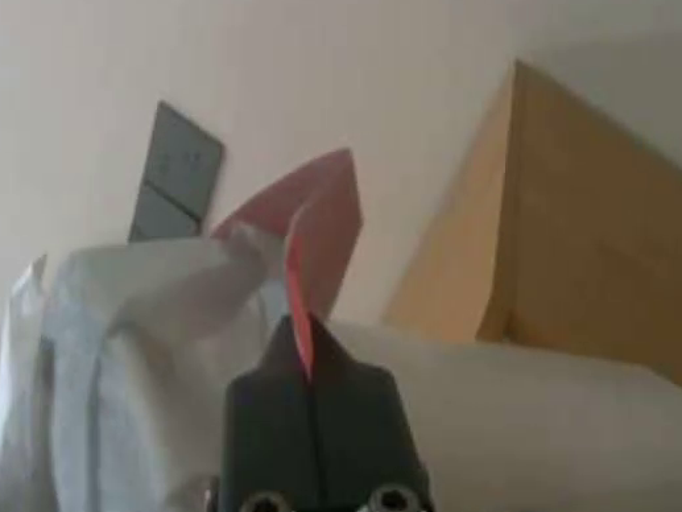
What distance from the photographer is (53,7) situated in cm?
72.8

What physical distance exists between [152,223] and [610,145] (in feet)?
1.702

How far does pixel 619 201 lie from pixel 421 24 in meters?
0.226

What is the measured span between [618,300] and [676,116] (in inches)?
10.42

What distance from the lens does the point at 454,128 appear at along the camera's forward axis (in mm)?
675

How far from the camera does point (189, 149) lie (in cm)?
75.7

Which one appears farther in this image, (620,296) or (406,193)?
(406,193)

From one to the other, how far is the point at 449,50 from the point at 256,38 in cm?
19.9

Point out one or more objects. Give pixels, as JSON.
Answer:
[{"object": "trash can", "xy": [594, 433]}]

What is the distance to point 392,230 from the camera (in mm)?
733

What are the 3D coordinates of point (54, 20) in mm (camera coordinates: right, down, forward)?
(-342, -212, 734)

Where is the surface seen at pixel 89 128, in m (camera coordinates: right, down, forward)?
(-0.319, -0.121, 0.780)

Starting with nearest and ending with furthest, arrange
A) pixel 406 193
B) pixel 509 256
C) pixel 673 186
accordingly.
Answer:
pixel 509 256
pixel 673 186
pixel 406 193

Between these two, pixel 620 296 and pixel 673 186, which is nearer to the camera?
pixel 620 296

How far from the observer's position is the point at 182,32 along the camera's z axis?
2.309 feet

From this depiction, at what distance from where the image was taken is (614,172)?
0.554 metres

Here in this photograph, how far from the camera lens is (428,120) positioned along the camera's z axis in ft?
2.222

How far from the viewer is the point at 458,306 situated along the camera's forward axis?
1.376 ft
